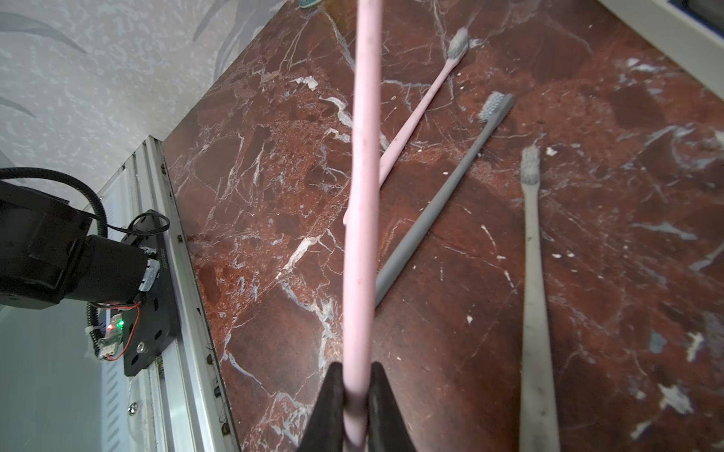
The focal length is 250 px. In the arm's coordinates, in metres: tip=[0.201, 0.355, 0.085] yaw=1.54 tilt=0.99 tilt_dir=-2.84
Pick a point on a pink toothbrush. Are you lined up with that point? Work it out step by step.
Pink toothbrush: at (362, 196)
Going straight down, the gripper lands at: (408, 368)
Gap right in the picture ≈ 0.022 m (measured in the arm's xy plane; from this camera angle, the point appears left of the landing spot)
Gap up in the picture ≈ 0.044 m
Picture right, in the arm's axes = (cos(yaw), sin(yaw)) = (cos(1.54), sin(1.54)) = (0.031, 1.000)
Picture up, in the arm's axes = (-sin(yaw), cos(yaw)) = (-1.000, 0.031)
Move = gap right * picture right + gap up * picture up = 0.022 * (0.031, 1.000) + 0.044 * (-1.000, 0.031) = (-0.043, 0.023) m
Target = tip + move = (0.201, 0.355) + (-0.043, 0.023) = (0.158, 0.378) m
Length of the move = sqrt((-0.043)^2 + 0.023^2) = 0.049 m
Lined up (within 0.02 m)? 0.049 >= 0.02, so no
